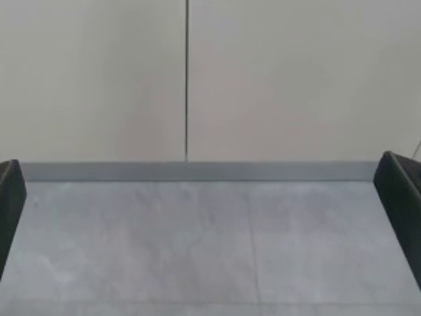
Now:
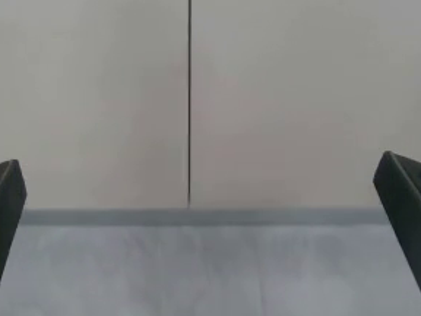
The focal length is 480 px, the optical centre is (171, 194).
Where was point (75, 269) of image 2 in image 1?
[79, 220]
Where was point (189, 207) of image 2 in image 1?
[185, 160]
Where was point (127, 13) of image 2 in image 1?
out of view
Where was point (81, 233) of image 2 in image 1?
[84, 189]
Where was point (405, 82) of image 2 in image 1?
[379, 36]
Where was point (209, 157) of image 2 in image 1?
[204, 109]
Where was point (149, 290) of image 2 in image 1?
[148, 238]
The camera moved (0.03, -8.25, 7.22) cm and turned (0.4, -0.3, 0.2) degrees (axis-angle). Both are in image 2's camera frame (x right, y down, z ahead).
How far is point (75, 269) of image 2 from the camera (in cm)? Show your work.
Match in image 1: (79, 220)
Lens distortion: small
With the camera's turn undone = (79, 220) rotated by (-0.4, 0.3, -0.2) degrees = (82, 224)
Parallax in y = 224 - 269 = -45 px
Pixels from centre = 224 - 194 = 30 px
Depth = (focal length × move down - pixels from centre × move ahead) / parallax = (480 × (-8.25) - 30 × 7.22) / (-45) = (-3960 - 216.6) / (-45) = -4176.6 / (-45) = 92.8 cm
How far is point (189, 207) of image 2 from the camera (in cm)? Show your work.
Match in image 1: (185, 160)
Lens distortion: small
With the camera's turn undone = (185, 160) rotated by (-0.4, 0.3, -0.2) degrees = (187, 163)
Parallax in y = 163 - 207 = -44 px
Pixels from centre = 163 - 194 = -31 px
Depth = (focal length × move down - pixels from centre × move ahead) / parallax = (480 × (-8.25) - (-31) × 7.22) / (-44) = (-3960 - (-223.82)) / (-44) = -3736.18 / (-44) = 84.9 cm
